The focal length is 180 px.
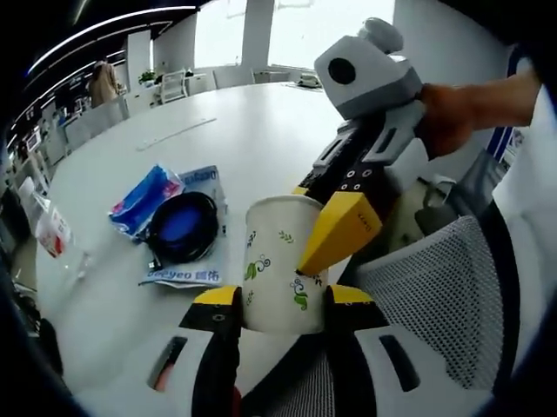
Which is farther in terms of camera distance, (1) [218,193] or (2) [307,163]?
(2) [307,163]

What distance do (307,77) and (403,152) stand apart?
175.4 centimetres

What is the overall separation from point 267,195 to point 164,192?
6.83 inches

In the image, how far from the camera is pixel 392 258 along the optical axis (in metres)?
0.178

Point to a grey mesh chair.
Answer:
(435, 305)

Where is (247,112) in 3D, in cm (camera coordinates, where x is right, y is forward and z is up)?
(-13.8, 61.7, 35.8)

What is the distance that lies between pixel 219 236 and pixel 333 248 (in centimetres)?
17.1

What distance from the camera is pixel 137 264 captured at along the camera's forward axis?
0.585ft

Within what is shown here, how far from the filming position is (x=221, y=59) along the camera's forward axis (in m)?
2.595

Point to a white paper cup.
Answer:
(274, 261)

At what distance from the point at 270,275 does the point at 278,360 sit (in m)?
0.121

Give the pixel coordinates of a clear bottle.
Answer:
(53, 230)

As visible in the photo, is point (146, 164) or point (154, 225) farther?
point (146, 164)

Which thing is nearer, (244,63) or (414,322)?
(414,322)

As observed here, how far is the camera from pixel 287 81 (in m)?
2.249

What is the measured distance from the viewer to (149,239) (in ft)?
0.601

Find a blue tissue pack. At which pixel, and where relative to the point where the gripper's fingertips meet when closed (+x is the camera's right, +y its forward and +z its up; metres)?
[144,200], offset (-0.215, 0.100, 0.062)

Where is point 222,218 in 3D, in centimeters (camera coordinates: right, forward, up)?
(-8.3, 23.8, -1.5)

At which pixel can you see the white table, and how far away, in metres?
(235, 139), 0.436 metres

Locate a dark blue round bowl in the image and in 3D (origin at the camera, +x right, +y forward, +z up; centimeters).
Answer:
[183, 228], at (-13.3, 21.6, -2.7)

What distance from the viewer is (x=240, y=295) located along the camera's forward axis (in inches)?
4.01

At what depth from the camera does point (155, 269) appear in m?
0.166

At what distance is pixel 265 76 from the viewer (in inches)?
80.80
